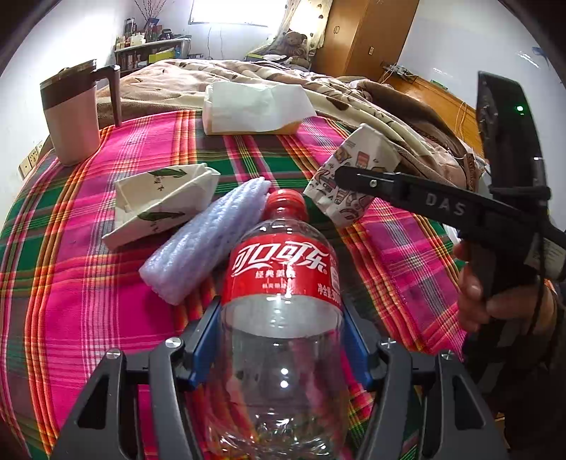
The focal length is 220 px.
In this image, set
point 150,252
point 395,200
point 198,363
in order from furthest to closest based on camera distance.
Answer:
point 150,252
point 395,200
point 198,363

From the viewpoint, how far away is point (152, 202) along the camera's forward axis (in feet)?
0.500

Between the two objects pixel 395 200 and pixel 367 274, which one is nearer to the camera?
pixel 395 200

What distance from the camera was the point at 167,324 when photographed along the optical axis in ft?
0.370

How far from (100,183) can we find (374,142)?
0.258 metres

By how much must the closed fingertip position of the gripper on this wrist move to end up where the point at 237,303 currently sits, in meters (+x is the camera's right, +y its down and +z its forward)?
(-0.018, -0.010, -0.040)

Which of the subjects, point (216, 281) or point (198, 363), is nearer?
point (198, 363)

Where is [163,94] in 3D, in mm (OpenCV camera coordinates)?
(-317, -408, 426)

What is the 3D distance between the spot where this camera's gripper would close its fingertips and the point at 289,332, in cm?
5.2

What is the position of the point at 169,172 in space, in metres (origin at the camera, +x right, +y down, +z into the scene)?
(-0.087, -0.057, 0.151)

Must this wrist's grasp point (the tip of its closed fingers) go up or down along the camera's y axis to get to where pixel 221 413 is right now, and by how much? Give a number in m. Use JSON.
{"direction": "down", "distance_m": 0.029}

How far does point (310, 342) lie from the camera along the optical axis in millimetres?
78

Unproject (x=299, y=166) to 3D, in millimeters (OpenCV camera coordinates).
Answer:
(23, -90, 242)

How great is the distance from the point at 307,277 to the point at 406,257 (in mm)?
149

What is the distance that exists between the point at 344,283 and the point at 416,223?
0.151 m

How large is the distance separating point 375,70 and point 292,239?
2236 millimetres

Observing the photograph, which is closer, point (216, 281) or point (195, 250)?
point (195, 250)

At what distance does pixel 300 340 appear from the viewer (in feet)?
0.253

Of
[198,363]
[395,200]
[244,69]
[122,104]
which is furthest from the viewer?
[244,69]

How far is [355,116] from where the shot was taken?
59.4 cm

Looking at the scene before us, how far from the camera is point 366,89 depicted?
95.2cm

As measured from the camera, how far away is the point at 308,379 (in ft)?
0.224

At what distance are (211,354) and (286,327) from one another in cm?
3.7

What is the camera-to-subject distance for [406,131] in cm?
63.6

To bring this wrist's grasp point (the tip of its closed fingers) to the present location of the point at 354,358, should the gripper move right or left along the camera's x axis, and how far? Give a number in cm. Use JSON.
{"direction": "right", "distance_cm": 3.2}

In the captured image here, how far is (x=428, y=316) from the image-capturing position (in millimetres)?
154
